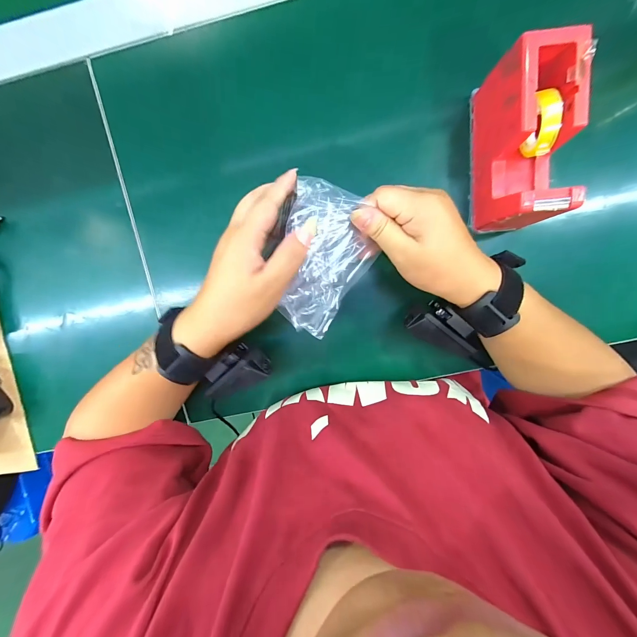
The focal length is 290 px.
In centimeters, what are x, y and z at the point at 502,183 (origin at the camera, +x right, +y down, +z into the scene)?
(16.4, -12.0, 25.8)

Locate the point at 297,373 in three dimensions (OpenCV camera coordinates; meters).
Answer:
(-0.024, 0.064, 0.336)

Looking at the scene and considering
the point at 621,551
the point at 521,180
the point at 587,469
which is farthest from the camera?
the point at 521,180

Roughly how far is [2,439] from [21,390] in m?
0.069

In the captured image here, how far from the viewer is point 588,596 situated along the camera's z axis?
0.426 ft

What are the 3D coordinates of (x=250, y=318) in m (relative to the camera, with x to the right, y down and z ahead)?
(-0.050, 0.000, 0.215)

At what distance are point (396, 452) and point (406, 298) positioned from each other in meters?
0.152

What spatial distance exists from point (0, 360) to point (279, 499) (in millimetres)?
385

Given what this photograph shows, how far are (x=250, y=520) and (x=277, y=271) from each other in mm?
160

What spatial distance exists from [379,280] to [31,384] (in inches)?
16.67

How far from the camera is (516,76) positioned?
0.217m

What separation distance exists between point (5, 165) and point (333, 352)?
0.419m

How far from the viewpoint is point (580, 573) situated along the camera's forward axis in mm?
135

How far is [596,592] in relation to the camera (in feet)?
0.425

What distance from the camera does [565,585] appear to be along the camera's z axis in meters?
0.135

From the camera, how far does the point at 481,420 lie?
241 millimetres

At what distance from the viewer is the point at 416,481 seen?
7.27 inches

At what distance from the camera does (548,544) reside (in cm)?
14.7

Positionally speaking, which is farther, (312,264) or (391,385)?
(391,385)

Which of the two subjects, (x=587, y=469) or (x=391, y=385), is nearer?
(x=587, y=469)

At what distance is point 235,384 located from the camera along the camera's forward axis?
0.312 metres

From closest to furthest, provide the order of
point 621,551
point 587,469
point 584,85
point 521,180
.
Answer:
point 621,551 < point 587,469 < point 584,85 < point 521,180

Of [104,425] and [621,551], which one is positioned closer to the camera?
[621,551]
